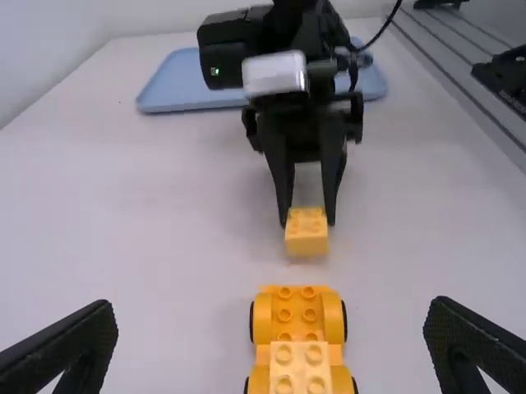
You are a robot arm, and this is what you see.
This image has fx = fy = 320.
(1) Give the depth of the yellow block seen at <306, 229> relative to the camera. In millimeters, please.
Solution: 244mm, roughly.
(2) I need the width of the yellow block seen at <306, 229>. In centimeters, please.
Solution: It measures about 3.1cm.
